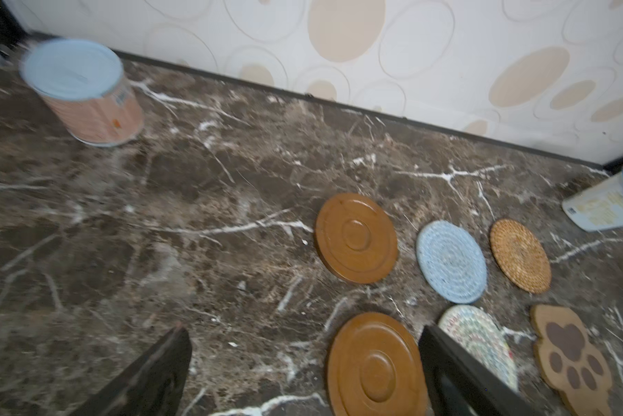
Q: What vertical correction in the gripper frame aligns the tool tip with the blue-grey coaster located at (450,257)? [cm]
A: 11.2 centimeters down
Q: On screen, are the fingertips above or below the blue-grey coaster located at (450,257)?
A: Below
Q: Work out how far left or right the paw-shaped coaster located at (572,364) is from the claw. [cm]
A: 34.6 centimeters to the right
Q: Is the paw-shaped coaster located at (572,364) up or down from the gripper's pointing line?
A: Down
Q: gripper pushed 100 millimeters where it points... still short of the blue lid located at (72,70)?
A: Yep
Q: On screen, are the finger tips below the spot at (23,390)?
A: Nope
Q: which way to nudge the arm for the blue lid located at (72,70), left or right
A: Left
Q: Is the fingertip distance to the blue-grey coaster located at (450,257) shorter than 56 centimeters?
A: Yep
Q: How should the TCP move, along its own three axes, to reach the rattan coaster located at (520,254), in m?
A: 0.328 meters to the right / 0.132 meters down / 0.224 meters forward
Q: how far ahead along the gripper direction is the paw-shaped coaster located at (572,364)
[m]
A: 0.120 meters
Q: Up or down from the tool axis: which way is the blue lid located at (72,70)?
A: Up
